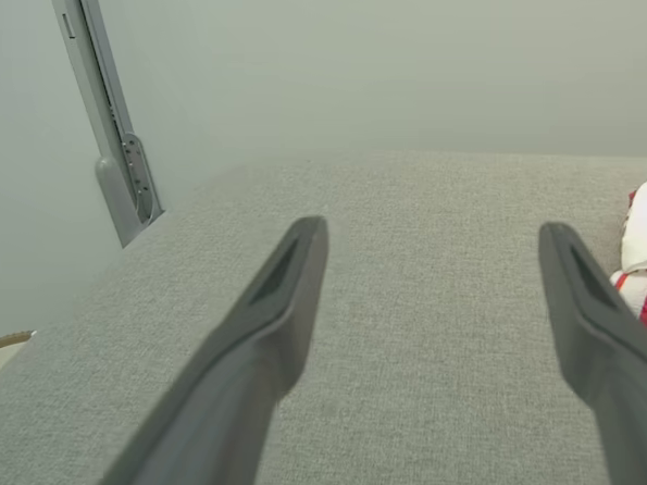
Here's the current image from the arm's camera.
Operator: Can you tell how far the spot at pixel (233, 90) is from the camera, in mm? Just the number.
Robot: 919
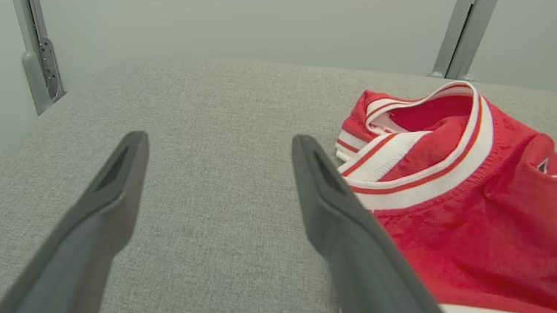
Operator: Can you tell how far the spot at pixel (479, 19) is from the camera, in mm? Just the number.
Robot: 801
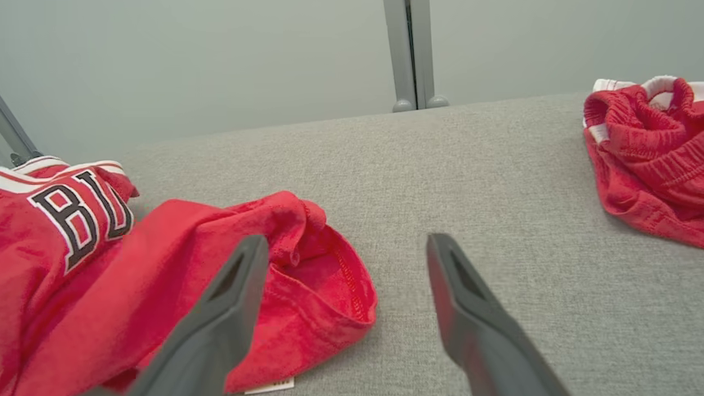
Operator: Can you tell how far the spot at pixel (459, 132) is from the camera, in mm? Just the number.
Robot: 379
